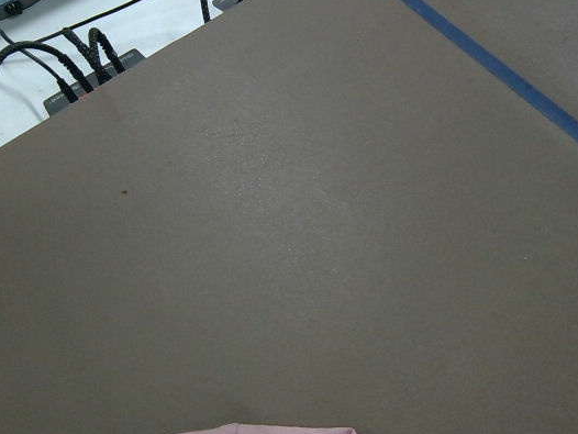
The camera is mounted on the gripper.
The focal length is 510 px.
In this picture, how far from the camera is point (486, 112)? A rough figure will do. approximately 288 millimeters
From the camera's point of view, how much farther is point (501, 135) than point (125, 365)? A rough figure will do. approximately 40 millimeters
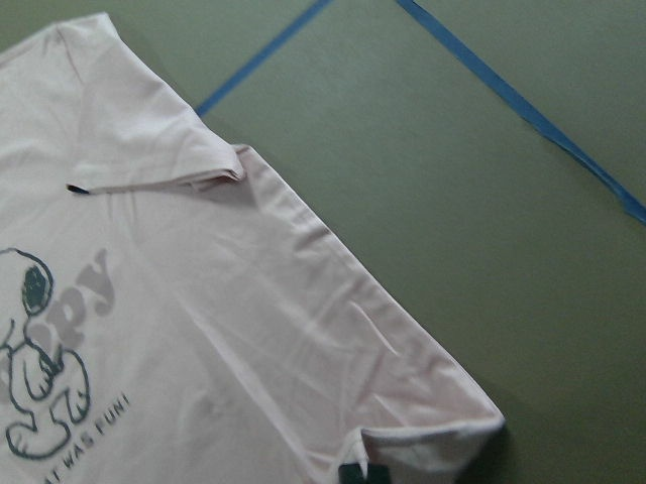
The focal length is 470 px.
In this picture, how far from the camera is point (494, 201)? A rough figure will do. approximately 292 millimeters
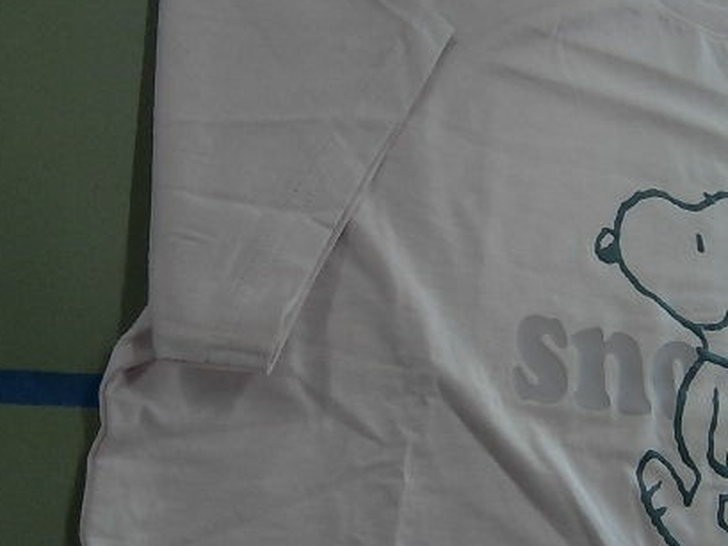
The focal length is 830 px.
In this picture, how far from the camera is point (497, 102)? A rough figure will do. approximately 349 millimeters
